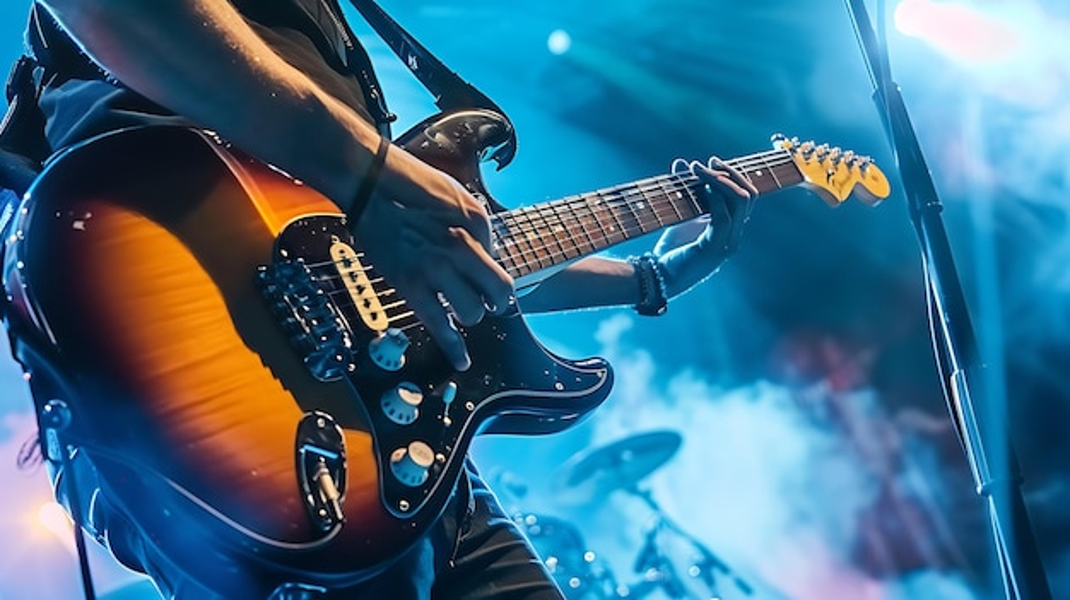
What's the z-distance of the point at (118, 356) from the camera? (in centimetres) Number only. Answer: 115.1
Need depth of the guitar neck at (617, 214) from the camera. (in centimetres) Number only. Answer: 166.4
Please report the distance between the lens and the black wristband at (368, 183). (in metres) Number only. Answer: 1.224
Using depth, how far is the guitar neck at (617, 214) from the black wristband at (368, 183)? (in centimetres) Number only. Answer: 50.0
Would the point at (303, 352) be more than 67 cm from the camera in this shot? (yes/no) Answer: Yes
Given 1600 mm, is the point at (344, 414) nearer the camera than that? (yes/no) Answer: Yes
